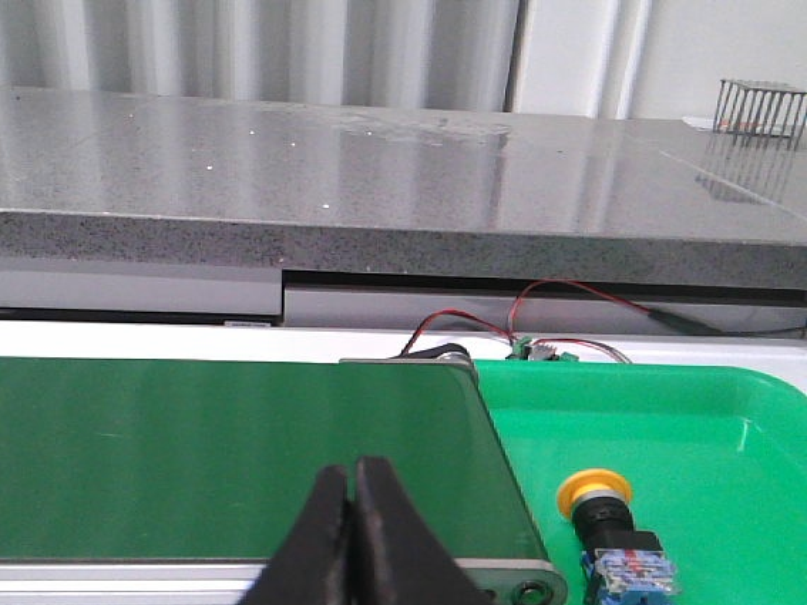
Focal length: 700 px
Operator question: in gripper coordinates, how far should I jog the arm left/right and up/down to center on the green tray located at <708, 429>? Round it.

Move the gripper 23 cm to the right and 16 cm down.

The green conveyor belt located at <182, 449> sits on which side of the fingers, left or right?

Left, no doubt.

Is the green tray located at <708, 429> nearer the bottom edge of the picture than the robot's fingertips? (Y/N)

N.

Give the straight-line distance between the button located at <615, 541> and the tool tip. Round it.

approx 25 cm

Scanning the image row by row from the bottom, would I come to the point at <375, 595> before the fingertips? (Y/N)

Y.

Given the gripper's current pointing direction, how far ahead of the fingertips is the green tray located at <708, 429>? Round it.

Roughly 32 cm ahead of the tips.

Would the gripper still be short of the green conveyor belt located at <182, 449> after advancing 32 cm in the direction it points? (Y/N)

N

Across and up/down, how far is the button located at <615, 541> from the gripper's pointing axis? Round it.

Aligning the claw with the button located at <615, 541> in gripper coordinates takes 12 cm to the right and 14 cm down.

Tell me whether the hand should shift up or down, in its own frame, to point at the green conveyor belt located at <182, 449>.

Move the gripper down.

